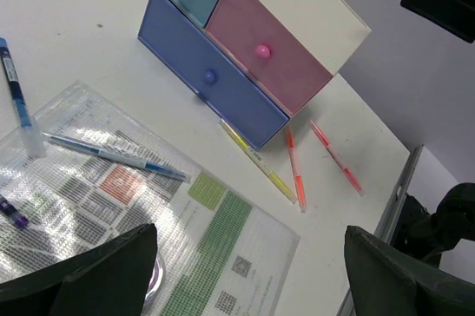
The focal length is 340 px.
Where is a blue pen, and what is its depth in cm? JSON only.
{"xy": [30, 133], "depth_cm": 33.1}
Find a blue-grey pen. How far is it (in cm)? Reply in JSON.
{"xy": [79, 146], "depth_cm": 34.7}
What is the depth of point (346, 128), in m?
0.635
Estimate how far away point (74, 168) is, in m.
0.338
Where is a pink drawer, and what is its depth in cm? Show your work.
Position in the image: (243, 27)
Edges: (218, 2), (311, 96)
Span in the image = √((311 - 218)² + (96 - 2)²) = 132 px
Physical span ≈ 14.7 cm
Depth = focal length × physical span / span in the image = 340 × 14.7 / 132 = 37.9 cm
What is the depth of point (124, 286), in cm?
11.7
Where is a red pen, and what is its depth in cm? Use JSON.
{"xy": [318, 131], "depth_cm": 58.0}
